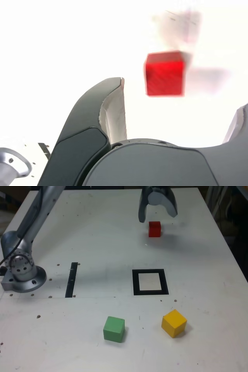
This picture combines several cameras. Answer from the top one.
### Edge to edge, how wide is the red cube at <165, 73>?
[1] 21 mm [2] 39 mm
[2] 39 mm

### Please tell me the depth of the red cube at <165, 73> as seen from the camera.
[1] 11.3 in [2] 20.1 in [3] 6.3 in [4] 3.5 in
[3] 6.3 in

